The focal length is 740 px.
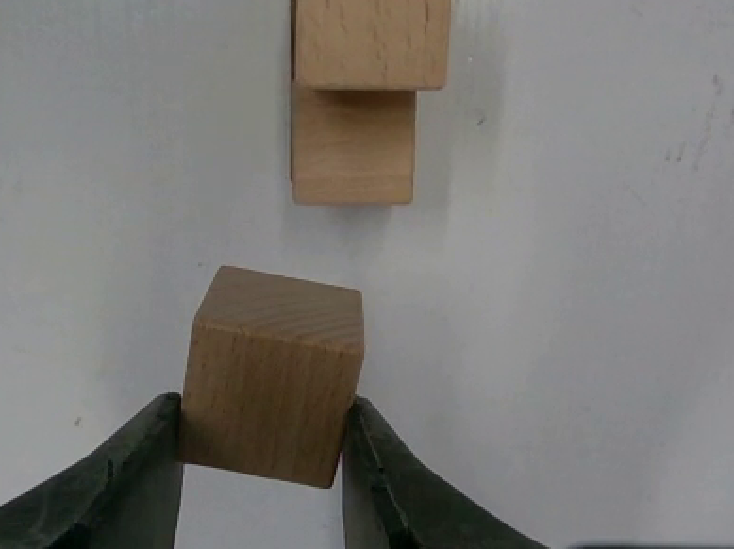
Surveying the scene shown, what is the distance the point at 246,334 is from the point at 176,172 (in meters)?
0.116

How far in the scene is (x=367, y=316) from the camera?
24.1 centimetres

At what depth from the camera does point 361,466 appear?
0.344ft

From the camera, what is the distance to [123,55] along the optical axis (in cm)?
21.8

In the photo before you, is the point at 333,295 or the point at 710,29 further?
the point at 710,29

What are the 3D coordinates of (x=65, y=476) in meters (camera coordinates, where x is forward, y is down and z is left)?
(0.095, 0.027, 0.041)

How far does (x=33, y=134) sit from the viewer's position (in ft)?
0.734

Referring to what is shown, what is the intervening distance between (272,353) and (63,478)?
4.3 centimetres

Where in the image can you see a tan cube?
(274, 370)

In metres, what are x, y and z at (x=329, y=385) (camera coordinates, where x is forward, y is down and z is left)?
(0.130, 0.020, 0.007)

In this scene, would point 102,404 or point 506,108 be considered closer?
point 506,108

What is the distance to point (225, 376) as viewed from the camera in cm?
12.9

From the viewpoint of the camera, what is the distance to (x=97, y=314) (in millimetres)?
240

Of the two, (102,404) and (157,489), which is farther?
(102,404)

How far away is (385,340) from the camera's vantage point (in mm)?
244

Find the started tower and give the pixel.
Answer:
(374,61)

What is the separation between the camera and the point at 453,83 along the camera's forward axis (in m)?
0.222

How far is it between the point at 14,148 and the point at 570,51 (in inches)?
6.66
